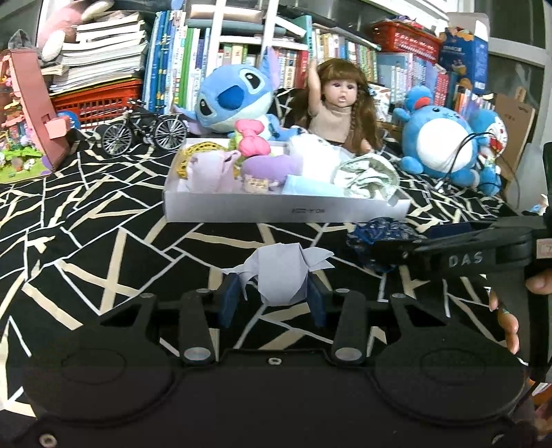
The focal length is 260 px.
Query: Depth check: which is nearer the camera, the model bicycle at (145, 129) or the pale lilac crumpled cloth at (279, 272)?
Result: The pale lilac crumpled cloth.
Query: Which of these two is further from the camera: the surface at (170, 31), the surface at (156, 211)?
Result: The surface at (170, 31).
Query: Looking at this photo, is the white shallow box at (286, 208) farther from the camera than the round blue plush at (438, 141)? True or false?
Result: False.
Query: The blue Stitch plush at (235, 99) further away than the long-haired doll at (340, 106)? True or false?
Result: False.
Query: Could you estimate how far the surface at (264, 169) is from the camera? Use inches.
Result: 13.2 inches.
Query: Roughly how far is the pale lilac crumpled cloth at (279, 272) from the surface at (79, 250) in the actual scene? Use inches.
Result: 7.5 inches.
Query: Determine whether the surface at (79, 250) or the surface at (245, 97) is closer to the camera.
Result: The surface at (79, 250).
